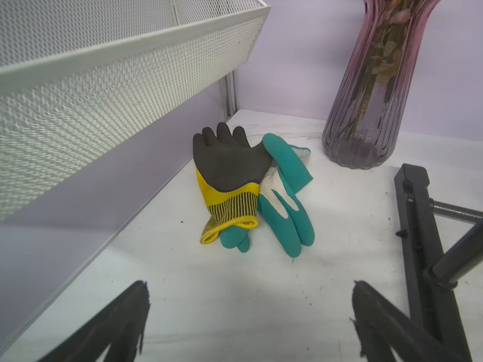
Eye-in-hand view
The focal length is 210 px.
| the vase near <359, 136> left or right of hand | Right. |
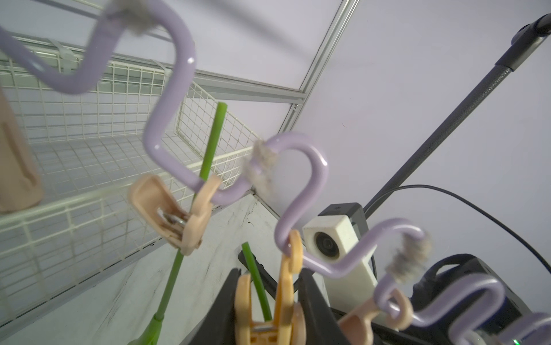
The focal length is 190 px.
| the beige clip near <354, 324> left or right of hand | Right. |
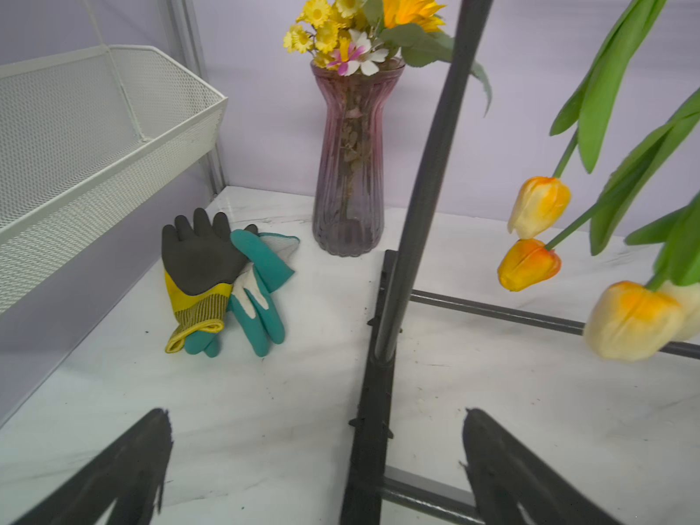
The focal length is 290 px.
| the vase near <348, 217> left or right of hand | Right. |
